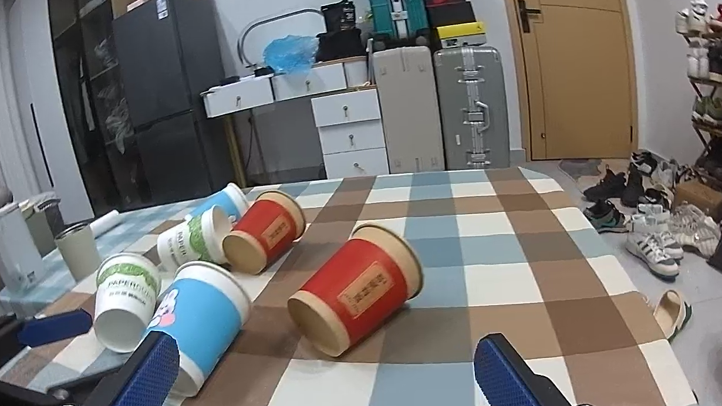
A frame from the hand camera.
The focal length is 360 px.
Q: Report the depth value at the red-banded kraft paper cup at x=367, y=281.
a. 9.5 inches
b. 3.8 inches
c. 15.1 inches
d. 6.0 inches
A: a
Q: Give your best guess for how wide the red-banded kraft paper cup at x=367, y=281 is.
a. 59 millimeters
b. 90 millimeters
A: a
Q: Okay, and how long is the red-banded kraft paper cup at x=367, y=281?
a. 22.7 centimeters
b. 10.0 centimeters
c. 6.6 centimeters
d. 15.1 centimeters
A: b
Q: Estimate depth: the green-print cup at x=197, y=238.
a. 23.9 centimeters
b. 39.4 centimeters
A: b
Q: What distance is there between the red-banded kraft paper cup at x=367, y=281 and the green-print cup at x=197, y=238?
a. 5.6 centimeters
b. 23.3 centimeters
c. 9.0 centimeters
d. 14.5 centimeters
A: b
